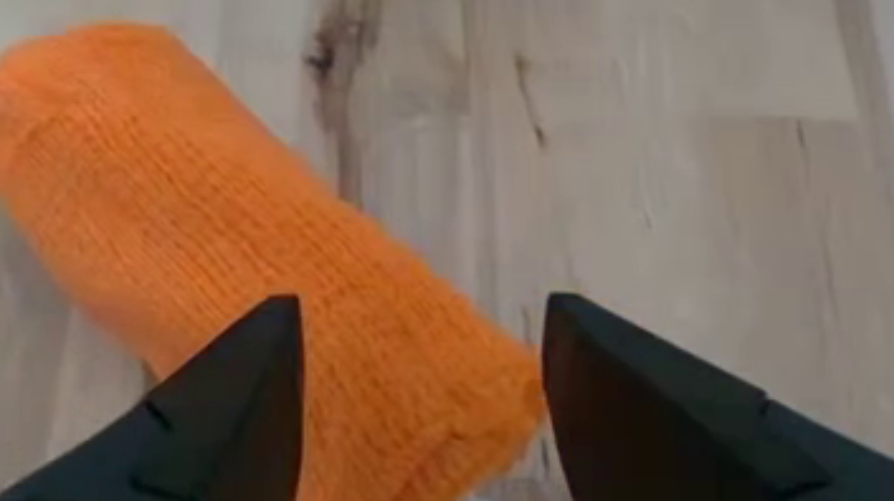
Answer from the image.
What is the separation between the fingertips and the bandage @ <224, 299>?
Around 3.5 cm, I'd say.
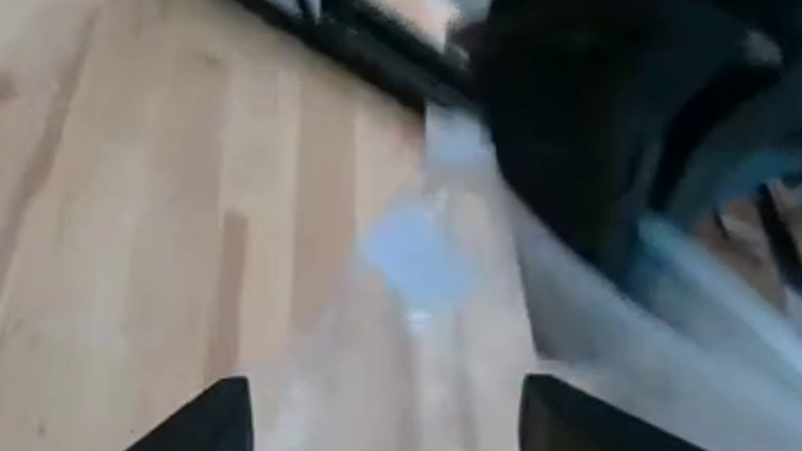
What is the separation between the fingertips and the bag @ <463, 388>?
Around 34.4 cm, I'd say.
